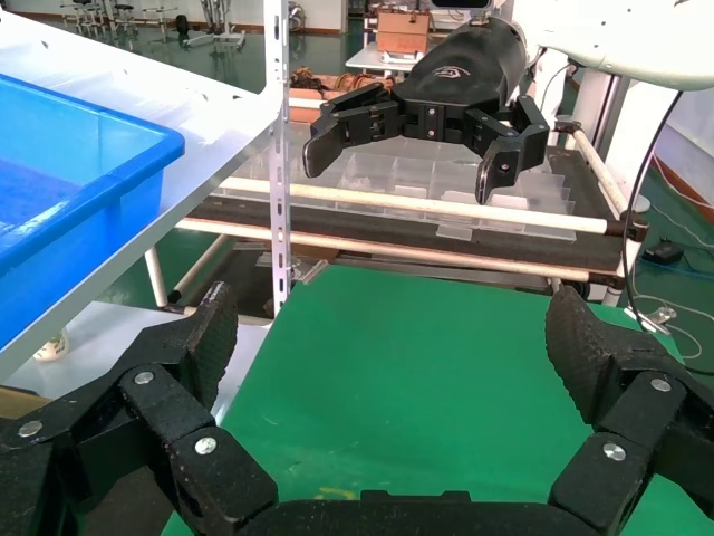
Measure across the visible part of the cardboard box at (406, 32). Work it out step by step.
Actual span ≈ 30.6 cm
Endpoints: (377, 31), (427, 34)
Span in the image = √((427 - 377)² + (34 - 31)²) = 50 px
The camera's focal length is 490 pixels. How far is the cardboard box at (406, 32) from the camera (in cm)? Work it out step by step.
Distance = focal length × actual span / span in the image = 490 × 30.6 / 50 = 299.9 cm
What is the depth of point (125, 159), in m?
0.384
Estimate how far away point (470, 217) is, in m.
0.962
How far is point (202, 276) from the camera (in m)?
1.485
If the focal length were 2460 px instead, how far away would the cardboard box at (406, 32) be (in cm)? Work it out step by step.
Distance = focal length × actual span / span in the image = 2460 × 30.6 / 50 = 1505.5 cm
